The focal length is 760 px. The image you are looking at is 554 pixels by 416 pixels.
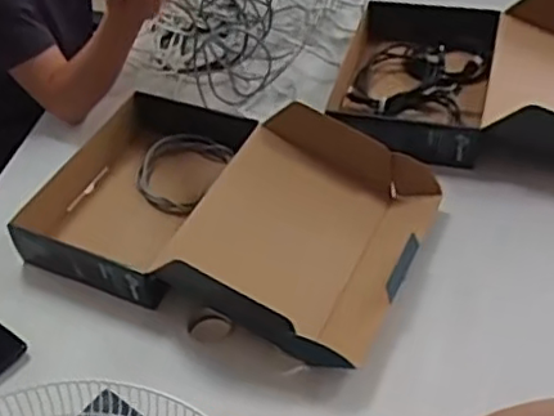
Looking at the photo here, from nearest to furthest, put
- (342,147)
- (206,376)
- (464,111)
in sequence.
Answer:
(206,376) < (342,147) < (464,111)

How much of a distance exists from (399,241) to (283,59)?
0.412 metres

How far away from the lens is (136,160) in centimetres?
117.8

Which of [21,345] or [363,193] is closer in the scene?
[21,345]

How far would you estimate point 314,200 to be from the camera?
1111mm

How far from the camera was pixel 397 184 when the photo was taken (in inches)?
42.96

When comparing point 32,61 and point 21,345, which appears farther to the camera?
point 32,61

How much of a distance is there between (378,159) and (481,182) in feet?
0.513

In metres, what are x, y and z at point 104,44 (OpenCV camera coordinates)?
(-0.250, -0.237, 1.090)

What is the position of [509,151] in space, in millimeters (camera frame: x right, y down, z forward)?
(333, -81, 1110)

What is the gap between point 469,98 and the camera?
1.231 meters

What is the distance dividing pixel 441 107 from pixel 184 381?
62.2 cm

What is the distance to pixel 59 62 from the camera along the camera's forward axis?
1.188 meters

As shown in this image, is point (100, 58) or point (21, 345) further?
point (100, 58)

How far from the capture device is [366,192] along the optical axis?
110.3cm

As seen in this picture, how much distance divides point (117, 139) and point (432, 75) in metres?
0.513

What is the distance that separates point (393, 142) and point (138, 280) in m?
0.430

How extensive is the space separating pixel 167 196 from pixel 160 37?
41.4 centimetres

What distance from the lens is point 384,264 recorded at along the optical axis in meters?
1.106

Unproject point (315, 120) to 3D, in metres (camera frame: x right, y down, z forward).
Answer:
(0.054, -0.124, 1.087)

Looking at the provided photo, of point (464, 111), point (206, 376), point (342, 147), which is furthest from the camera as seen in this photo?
point (464, 111)

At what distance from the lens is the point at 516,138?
1.087 meters

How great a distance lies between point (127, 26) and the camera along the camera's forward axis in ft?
3.486
